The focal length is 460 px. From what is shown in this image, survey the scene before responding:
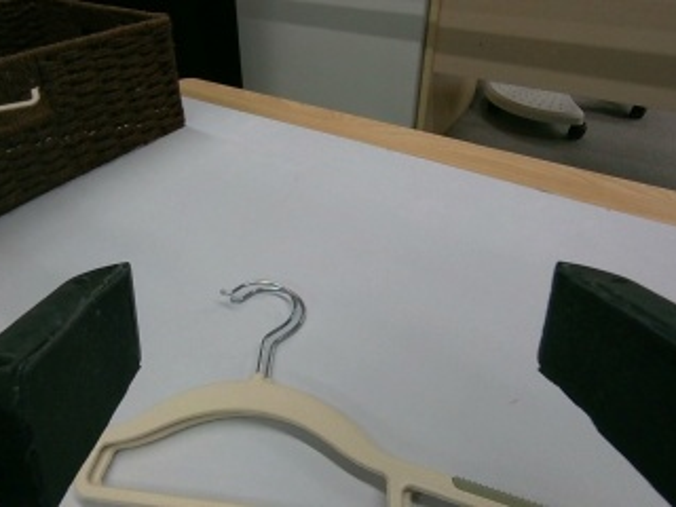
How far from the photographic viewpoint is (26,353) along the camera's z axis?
0.188 feet

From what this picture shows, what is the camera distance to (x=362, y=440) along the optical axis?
0.763 feet

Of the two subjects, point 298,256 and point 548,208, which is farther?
point 548,208

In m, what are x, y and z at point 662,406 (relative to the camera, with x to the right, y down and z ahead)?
(0.048, 0.023, 0.073)

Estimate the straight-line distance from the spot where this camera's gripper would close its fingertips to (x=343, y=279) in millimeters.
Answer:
216

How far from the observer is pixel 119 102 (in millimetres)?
438

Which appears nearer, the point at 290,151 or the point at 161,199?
the point at 161,199

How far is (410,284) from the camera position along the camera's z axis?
1.066ft

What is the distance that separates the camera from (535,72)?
1.320 meters

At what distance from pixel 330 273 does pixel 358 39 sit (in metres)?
1.349

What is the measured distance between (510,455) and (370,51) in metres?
1.462

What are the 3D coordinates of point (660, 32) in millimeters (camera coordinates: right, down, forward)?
(747, -515, 1135)

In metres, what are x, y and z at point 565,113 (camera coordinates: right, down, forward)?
(0.807, -0.503, 1.712)

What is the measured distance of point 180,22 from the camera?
1395 millimetres

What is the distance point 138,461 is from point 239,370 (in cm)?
7.1

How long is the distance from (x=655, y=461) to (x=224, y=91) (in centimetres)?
64.2

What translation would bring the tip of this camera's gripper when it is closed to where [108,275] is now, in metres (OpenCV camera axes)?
(-0.040, -0.002, -0.034)

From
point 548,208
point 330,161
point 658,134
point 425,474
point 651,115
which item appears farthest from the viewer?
point 651,115

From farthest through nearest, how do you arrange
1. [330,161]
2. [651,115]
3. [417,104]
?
[651,115], [417,104], [330,161]

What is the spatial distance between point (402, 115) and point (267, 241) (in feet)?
4.317

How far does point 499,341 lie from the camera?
0.943 ft

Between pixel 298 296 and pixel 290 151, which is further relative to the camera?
pixel 290 151

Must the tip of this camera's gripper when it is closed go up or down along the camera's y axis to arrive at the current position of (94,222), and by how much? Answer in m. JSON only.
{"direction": "up", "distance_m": 0.033}

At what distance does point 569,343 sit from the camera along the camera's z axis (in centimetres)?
9.0

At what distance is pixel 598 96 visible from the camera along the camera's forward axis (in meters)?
1.274

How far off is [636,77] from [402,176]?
3.594 feet

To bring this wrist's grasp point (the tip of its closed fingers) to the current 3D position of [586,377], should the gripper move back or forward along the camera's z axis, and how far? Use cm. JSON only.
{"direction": "back", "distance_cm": 2.6}
